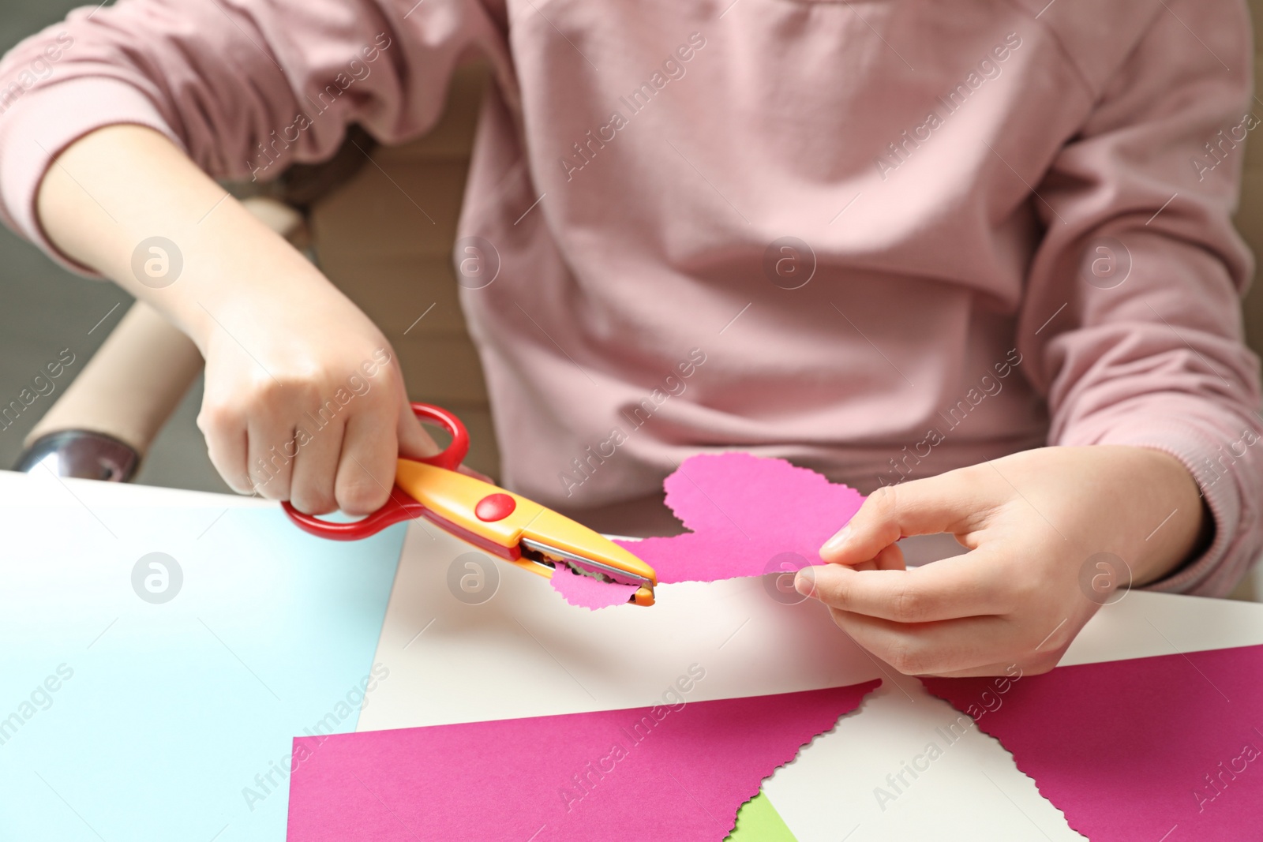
The magenta paper sheet at (732, 524) has a depth from the camera of 400 mm.
